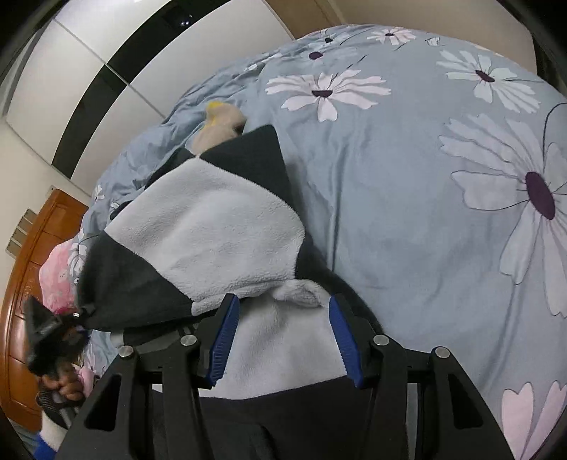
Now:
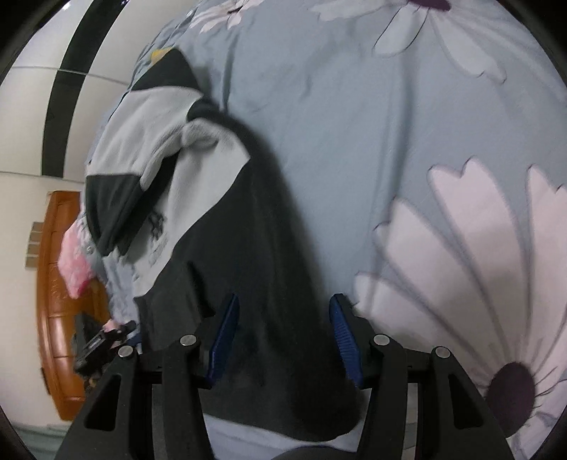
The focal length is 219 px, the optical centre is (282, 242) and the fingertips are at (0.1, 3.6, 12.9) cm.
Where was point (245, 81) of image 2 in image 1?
[362, 236]
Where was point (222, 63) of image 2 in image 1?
[326, 183]
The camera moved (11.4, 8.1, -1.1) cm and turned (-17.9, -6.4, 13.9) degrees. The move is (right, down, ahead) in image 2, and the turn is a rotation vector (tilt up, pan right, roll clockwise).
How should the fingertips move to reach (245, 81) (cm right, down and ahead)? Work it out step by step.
Match in image 1: (362, 236)
Lens distortion: too large to triangulate
Depth by eye ≈ 16.8 cm
Right of the camera ≈ -3.7 cm
Down from the camera ≈ -15.8 cm
From the fingertips = (right, down, depth) - fingertips = (-3.7, -15.8, 16.8) - (0.1, 3.6, 12.9) = (-3.8, -19.4, 3.9) cm
If I closed now, would that point be between the fingertips? no
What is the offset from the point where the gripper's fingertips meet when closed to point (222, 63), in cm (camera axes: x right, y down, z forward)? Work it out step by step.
Match in image 1: (326, 183)
Lens distortion: too large to triangulate
Depth by eye ≈ 18.6 cm
Right of the camera ≈ -7.1 cm
Down from the camera ≈ -21.4 cm
From the fingertips = (right, down, depth) - fingertips = (-7.1, -21.4, 18.6) - (0.1, 3.6, 12.9) = (-7.2, -25.0, 5.7) cm
If I closed now, would that point be between the fingertips? no
